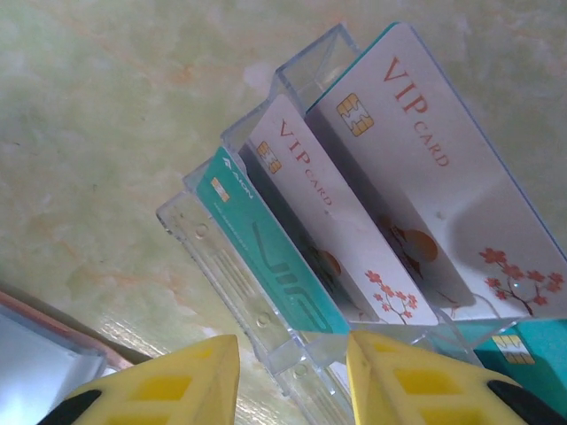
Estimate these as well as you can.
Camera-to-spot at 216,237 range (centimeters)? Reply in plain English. Roughly 19.8 cm from the viewpoint.
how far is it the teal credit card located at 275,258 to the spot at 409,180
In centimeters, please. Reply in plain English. Around 6.4 cm, point to point.
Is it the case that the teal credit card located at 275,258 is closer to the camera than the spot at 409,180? Nope
